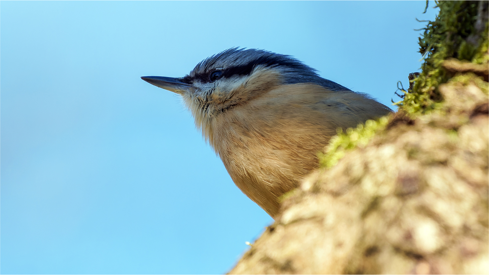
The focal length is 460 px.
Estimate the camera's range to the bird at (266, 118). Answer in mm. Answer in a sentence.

Looking through the camera, the bird at (266, 118) is about 144 mm away.

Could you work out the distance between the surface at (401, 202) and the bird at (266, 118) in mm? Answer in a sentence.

The Euclidean distance from the surface at (401, 202) to the bird at (266, 118) measures 71 mm.

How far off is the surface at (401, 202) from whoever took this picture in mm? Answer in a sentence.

From the lens, the surface at (401, 202) is about 78 mm away.

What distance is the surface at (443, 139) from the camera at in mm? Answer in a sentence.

Relative to the camera, the surface at (443, 139) sits at a depth of 81 mm.

